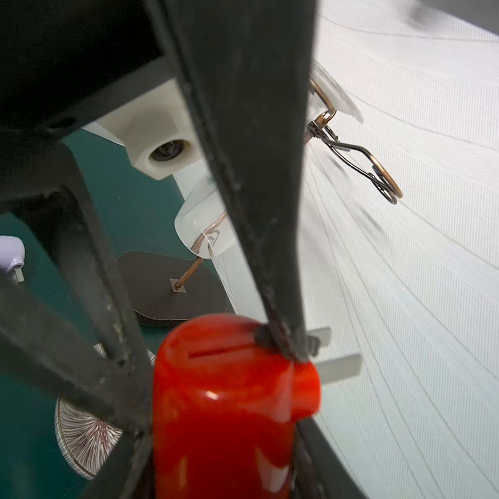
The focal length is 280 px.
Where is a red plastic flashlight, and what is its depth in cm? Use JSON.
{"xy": [222, 422], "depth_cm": 6.3}
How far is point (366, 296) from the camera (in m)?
0.416
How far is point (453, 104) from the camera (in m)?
0.361
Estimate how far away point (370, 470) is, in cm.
38.7
